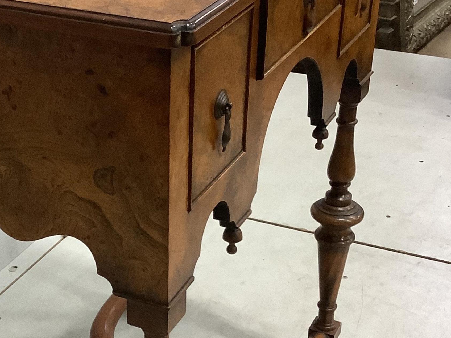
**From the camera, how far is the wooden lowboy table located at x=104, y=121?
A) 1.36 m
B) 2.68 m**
A

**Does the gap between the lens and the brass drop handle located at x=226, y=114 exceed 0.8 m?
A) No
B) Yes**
B

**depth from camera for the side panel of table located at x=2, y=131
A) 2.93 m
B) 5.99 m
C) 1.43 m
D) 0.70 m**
C

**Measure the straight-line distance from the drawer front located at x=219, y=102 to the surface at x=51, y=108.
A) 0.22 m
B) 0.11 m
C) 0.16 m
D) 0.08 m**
C

